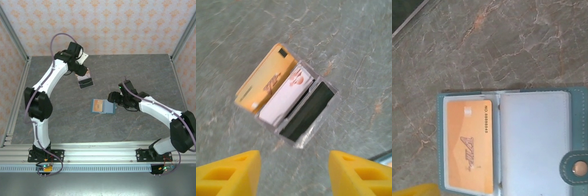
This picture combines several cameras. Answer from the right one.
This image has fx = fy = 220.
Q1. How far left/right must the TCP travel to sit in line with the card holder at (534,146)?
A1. To be in line with the card holder at (534,146), the fingertips should slide 10 mm right.

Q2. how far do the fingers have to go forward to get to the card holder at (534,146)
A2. Projected onto the approach axis, the distance from the fingertips to the card holder at (534,146) comes to 82 mm.

